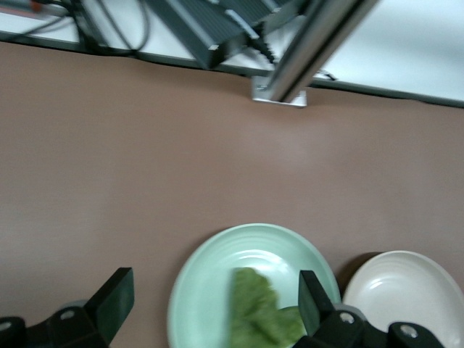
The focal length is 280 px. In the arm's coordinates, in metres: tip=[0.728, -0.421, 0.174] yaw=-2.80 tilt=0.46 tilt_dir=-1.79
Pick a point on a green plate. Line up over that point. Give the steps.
Green plate: pixel (271, 249)
Spot straight below the gripper: (189, 274)
Error right in the picture ≈ 0.100 m
Error up in the picture ≈ 0.027 m
Picture right, in the arm's axes = (cos(yaw), sin(yaw)) = (cos(-2.80), sin(-2.80)) = (-0.942, -0.335)
Picture up, in the arm's axes = (-sin(yaw), cos(yaw)) = (0.335, -0.942)
Move = error right × picture right + error up × picture up = 0.100 × (-0.942, -0.335) + 0.027 × (0.335, -0.942) = (-0.085, -0.059) m
Target = tip + move = (0.728, -0.421) + (-0.085, -0.059) = (0.643, -0.480) m
Length of the move = √((-0.085)² + (-0.059)²) = 0.103 m
Lined up before the move (within 0.02 m)? 0.103 ≥ 0.02, so no
